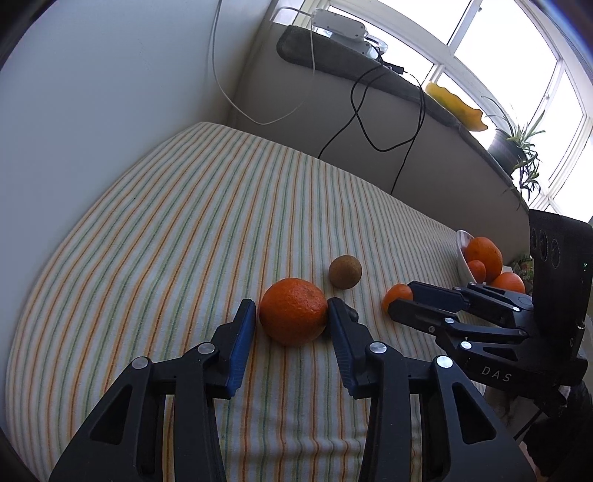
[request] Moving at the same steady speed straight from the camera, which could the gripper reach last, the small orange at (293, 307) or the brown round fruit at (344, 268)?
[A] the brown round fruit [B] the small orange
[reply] [A]
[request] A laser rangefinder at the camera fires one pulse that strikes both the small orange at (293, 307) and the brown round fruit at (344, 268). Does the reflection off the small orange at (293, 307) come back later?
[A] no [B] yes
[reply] [A]
